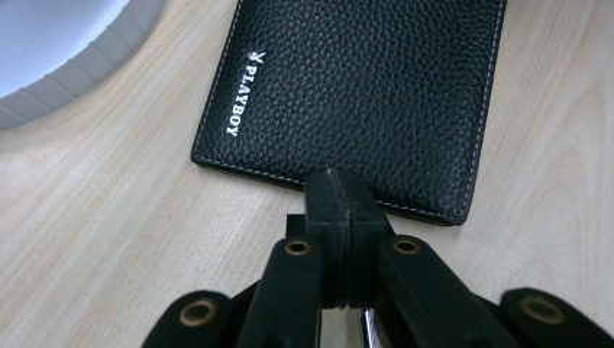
Estimate the distance from the camera to the spot at (60, 229). Answer: approx. 11.7 centimeters
dist the black leather wallet at pixel (348, 93) to the spot at (553, 126)? Answer: approx. 8.4 centimeters
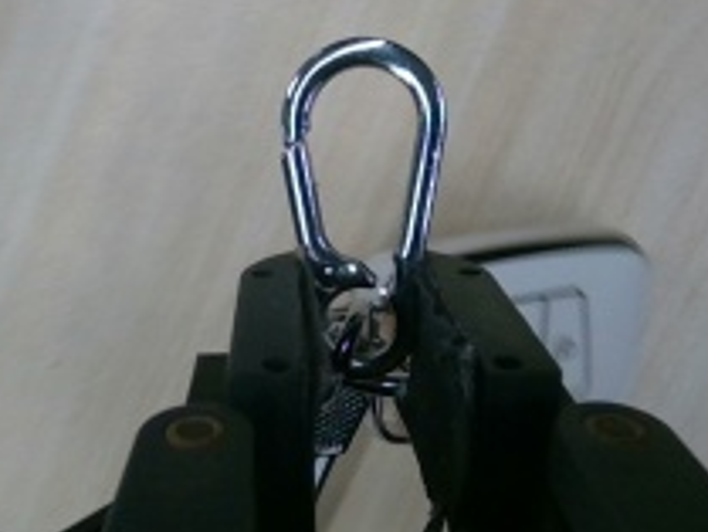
Estimate the distance from the camera to the spot at (215, 5). Answer: approx. 16.6 centimeters
dist the white key fob at pixel (567, 303) to the spot at (96, 249)? Answer: approx. 10.8 centimeters
